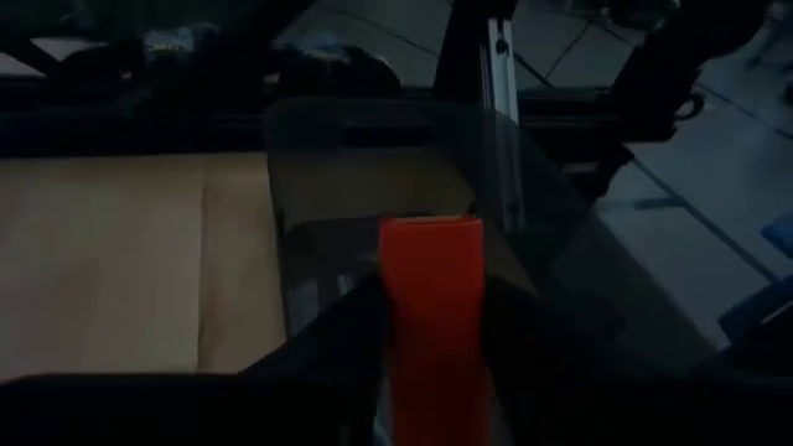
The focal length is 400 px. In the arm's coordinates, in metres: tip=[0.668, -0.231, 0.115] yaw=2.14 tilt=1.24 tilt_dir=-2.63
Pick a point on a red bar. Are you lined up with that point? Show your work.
Red bar: pixel (431, 285)
Where the gripper would land if it went straight down: (436, 296)
Gap right in the picture ≈ -0.005 m
Gap up in the picture ≈ -0.009 m (as if seen from straight overhead; perspective puts the point's pixel above the landing spot)
Picture right, in the arm's axes = (cos(yaw), sin(yaw)) = (cos(2.14), sin(2.14)) = (-0.539, 0.842)
Picture up, in the arm's axes = (-sin(yaw), cos(yaw)) = (-0.842, -0.539)
Move = gap right * picture right + gap up * picture up = -0.005 * (-0.539, 0.842) + (-0.009) * (-0.842, -0.539) = (0.010, 0.001) m
Target = tip + move = (0.668, -0.231) + (0.010, 0.001) = (0.678, -0.230) m
Length of the move = sqrt(0.010^2 + 0.001^2) = 0.010 m
Lined up (within 0.02 m)? 0.010 < 0.02, so yes
